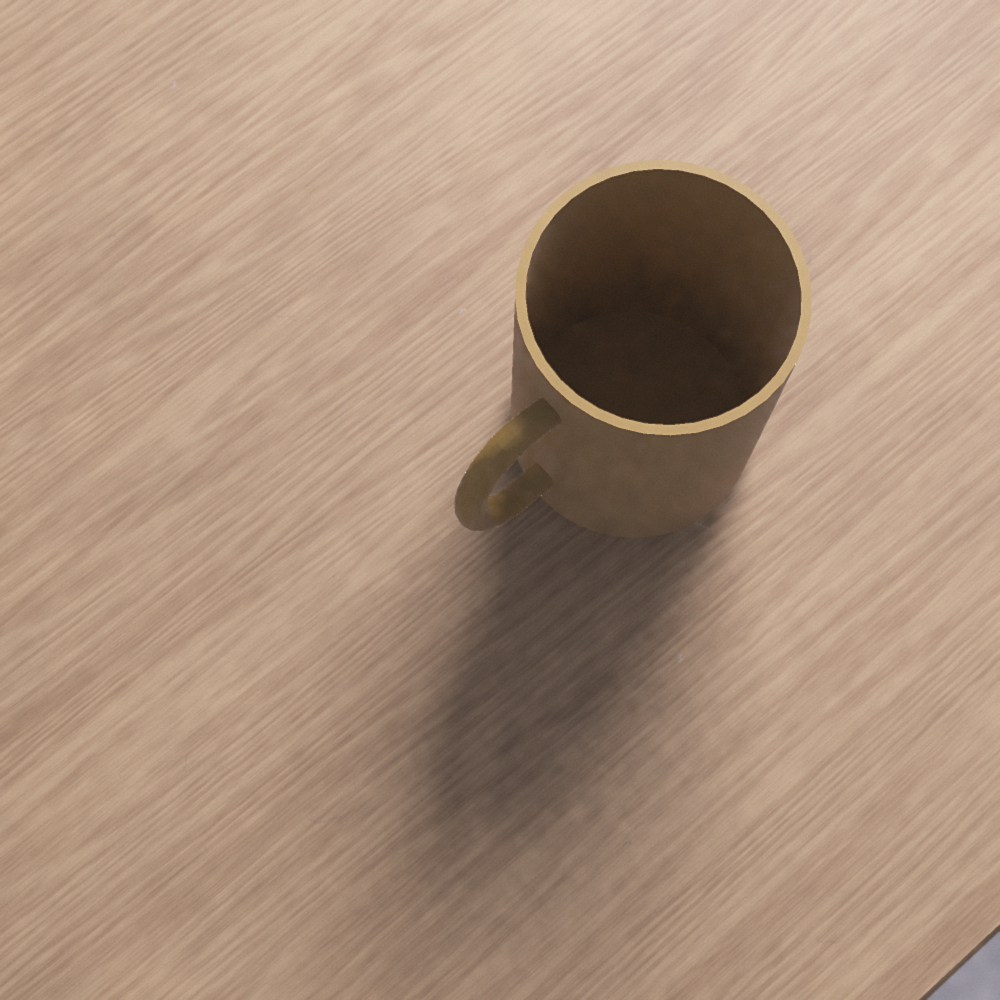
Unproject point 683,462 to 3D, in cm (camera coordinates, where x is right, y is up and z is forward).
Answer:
(5.5, 1.1, 50.3)

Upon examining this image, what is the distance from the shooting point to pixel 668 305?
593mm

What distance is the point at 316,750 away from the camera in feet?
1.85

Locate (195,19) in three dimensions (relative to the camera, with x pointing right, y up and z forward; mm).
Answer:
(-116, 182, 640)

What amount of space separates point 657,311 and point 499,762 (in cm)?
16.9

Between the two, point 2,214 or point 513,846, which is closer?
point 513,846

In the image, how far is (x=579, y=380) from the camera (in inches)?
23.47

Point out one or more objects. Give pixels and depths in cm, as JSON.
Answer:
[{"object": "mug", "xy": [646, 343], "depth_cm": 60.0}]

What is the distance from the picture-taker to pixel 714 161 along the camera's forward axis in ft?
2.05

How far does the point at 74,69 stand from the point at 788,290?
0.29 metres

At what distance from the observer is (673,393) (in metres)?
0.59

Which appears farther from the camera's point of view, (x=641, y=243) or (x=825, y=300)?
(x=825, y=300)

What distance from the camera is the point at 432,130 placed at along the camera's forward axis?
627mm

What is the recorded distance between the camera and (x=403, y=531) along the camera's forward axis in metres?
0.58

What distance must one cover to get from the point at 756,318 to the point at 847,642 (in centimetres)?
11.6

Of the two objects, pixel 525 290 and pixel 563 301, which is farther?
pixel 563 301

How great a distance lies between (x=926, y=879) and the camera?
0.55m

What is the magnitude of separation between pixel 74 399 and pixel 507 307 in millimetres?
158
